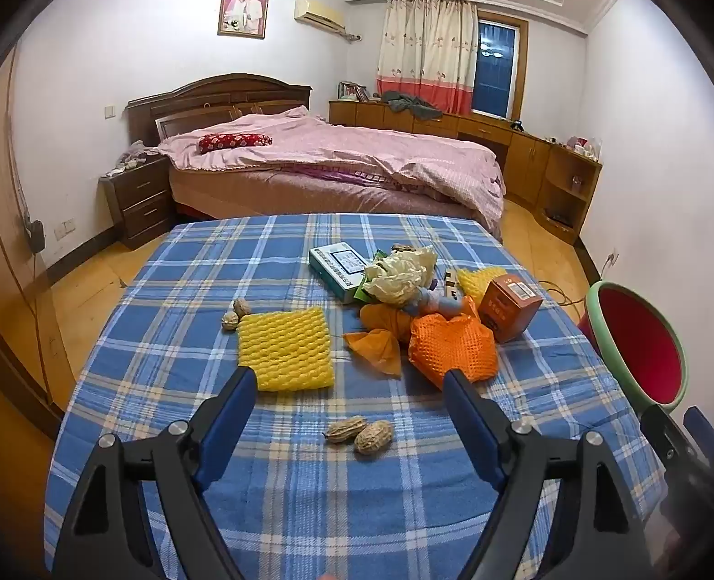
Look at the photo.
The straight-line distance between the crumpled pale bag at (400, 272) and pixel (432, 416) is 121 mm.
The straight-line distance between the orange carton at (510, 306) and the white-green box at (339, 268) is 179 mm.
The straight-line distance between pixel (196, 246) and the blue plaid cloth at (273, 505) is 359 mm.
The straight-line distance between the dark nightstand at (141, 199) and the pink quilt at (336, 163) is 1296 mm.
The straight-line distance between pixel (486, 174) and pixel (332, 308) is 1223 mm.
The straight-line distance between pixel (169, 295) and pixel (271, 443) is 217 mm.
